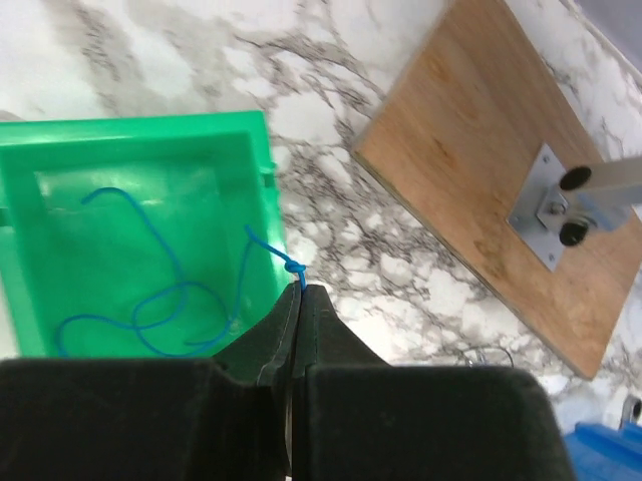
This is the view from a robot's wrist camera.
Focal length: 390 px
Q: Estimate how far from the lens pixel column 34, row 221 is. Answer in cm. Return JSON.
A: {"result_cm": 18.3}
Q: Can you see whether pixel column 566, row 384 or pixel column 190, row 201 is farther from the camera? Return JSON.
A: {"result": "pixel column 566, row 384"}
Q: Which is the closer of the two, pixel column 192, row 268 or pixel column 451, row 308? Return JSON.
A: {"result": "pixel column 192, row 268"}
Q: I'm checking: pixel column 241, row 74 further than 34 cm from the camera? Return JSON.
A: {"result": false}
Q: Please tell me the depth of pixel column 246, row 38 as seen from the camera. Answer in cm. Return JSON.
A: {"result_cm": 26.6}
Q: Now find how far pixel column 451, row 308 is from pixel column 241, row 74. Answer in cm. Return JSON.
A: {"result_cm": 27.5}
